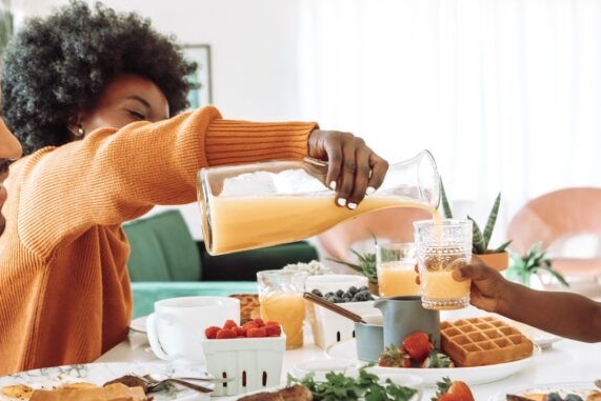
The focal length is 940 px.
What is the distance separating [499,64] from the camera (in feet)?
20.9

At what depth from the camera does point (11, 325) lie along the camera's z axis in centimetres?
166

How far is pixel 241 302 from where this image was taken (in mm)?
1942

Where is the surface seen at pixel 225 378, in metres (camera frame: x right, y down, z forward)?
(-0.10, 0.24, 1.31)

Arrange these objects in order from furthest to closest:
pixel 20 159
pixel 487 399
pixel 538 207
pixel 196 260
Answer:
pixel 538 207, pixel 196 260, pixel 20 159, pixel 487 399

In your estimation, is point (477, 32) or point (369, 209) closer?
point (369, 209)

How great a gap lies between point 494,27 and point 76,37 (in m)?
4.56

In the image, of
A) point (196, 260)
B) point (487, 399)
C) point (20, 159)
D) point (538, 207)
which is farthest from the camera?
point (538, 207)

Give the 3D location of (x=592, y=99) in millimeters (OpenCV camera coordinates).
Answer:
(1977, -687, 6376)

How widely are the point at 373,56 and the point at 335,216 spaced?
5209 millimetres

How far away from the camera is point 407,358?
1.42 m

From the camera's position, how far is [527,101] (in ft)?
20.9

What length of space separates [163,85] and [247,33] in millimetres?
4107

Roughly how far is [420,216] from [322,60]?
1267 mm

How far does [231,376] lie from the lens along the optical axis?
4.29ft

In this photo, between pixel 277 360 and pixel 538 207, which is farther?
pixel 538 207

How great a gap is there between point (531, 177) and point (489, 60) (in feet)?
2.75

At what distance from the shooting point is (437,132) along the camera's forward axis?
643 cm

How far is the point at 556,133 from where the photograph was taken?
6.37 metres

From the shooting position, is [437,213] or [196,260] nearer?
[437,213]

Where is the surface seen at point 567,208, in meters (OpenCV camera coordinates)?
(1.75, 0.05, 6.22)

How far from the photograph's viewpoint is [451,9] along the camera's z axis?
6.39 meters

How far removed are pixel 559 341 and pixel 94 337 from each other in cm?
86
